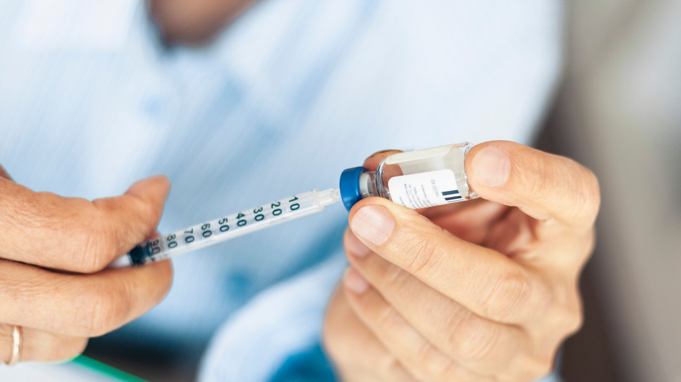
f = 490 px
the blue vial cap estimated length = 1.5 centimeters
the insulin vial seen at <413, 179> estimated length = 4.0 centimeters
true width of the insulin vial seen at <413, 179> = 1.8 centimeters
